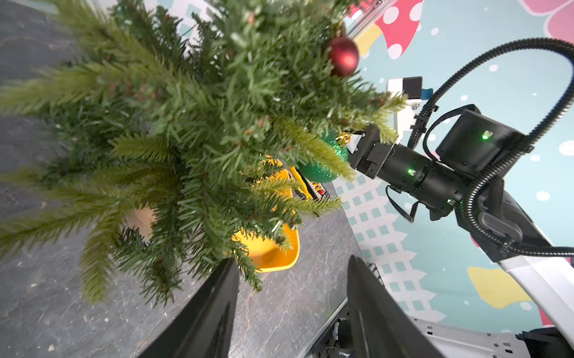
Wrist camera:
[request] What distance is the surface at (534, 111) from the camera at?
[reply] Approximately 18.7 in
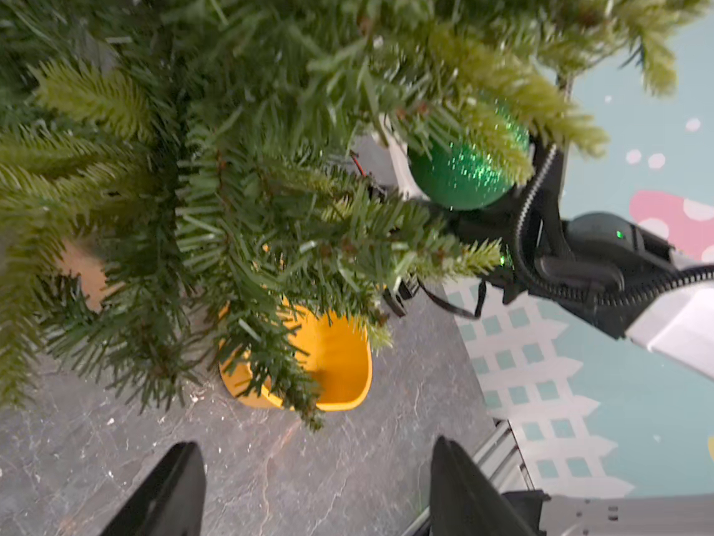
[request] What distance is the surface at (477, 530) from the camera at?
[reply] Approximately 2.8 in
